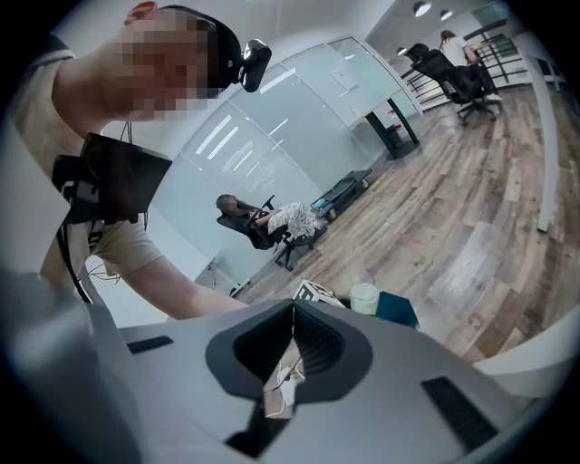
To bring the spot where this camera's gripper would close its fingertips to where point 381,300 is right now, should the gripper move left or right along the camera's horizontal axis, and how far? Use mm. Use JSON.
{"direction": "right", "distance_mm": 299}

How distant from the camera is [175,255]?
2029 millimetres

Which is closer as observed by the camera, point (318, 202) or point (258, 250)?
point (318, 202)

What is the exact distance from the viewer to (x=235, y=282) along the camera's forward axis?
96.34 inches

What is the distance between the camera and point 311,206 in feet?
7.084

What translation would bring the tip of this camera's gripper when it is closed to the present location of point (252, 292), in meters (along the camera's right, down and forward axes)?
(-0.622, 0.850, 1.845)

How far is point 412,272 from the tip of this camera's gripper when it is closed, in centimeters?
80.6

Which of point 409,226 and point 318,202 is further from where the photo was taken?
point 318,202

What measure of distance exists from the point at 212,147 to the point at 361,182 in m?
2.265

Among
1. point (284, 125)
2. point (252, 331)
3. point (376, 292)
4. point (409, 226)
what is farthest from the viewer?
point (284, 125)

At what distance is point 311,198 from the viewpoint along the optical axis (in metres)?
2.178

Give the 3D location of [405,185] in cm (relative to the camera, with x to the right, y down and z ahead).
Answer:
(108.5, -46.4, 107.7)

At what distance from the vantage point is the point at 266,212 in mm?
1640

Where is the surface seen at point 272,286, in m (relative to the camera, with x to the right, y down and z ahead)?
(-0.267, 0.673, 1.642)

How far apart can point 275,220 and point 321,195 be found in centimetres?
111.9

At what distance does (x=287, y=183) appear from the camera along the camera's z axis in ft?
6.793

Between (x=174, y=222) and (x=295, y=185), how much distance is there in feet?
7.456

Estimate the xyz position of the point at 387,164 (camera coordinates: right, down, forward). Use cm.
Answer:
(136.2, -99.9, 164.9)

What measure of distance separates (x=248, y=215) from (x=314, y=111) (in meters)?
1.959

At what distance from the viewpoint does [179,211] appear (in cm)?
199.6

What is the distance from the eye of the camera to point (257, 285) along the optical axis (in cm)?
198.0

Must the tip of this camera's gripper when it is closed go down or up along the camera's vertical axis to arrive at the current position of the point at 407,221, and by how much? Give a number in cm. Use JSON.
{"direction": "up", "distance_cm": 13.6}

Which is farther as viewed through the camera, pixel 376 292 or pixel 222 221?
pixel 222 221

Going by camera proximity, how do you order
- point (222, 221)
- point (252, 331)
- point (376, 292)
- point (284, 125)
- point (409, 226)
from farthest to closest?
point (284, 125) > point (222, 221) > point (409, 226) > point (376, 292) > point (252, 331)

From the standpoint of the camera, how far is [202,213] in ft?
6.731

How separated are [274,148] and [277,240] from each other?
1.407 metres

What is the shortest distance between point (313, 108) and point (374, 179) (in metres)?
1.504
